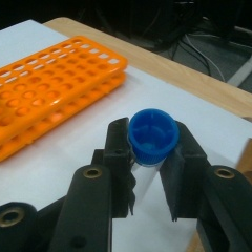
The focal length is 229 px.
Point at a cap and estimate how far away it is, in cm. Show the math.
Position in the image: (147, 157)
Edges: (134, 157), (167, 113)
Apparent size = sqrt((167 - 134)^2 + (157 - 113)^2) = 55 px
True size ≈ 2.1 cm
Distance from the camera = focal length * true size / apparent size = 229 * 2.1 / 55 = 8.7 cm
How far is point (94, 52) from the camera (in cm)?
37.8
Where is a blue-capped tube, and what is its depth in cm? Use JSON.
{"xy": [152, 138], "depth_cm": 9.5}
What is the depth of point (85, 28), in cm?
57.5
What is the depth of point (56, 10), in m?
1.373
